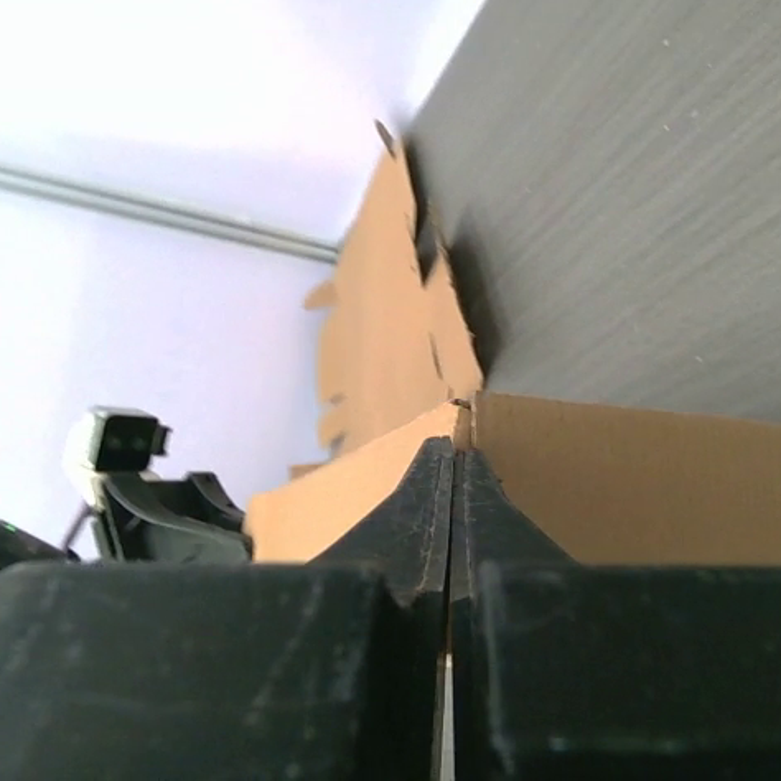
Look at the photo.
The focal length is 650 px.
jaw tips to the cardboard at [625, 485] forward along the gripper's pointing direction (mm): 7
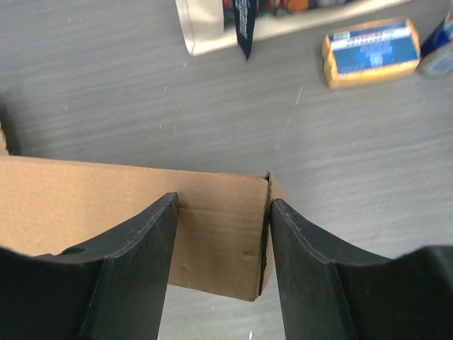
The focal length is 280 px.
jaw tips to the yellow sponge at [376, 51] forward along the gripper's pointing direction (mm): 258
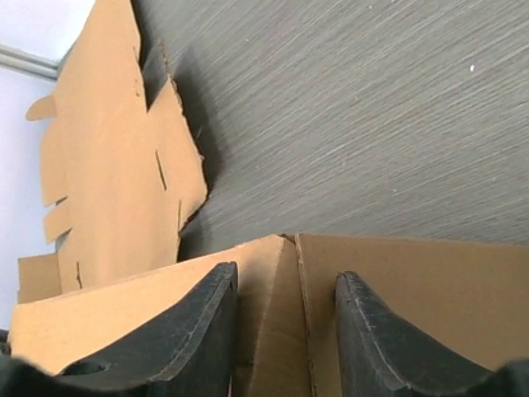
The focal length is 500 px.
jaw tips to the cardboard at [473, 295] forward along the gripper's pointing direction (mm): 31
